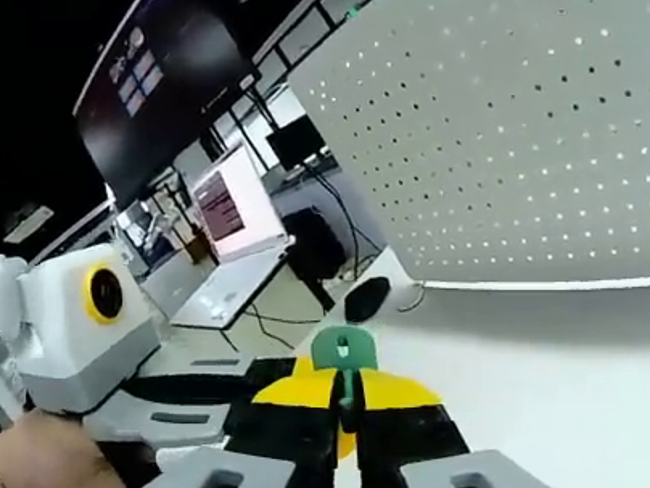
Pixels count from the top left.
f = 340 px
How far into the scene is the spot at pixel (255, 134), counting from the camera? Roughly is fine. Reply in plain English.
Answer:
Close to 544 cm.
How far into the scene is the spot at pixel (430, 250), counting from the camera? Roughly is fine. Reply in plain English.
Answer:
Close to 45 cm.
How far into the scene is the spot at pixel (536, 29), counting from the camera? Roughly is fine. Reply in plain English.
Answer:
Close to 19 cm.
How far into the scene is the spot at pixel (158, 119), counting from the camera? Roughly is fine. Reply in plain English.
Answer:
Close to 65 cm.
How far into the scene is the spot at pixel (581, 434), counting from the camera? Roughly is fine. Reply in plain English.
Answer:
Close to 19 cm.
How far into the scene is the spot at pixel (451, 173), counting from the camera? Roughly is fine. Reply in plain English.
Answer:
Close to 35 cm.
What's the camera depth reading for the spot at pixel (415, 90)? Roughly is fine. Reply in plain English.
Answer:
The camera is 31 cm from the spot at pixel (415, 90).
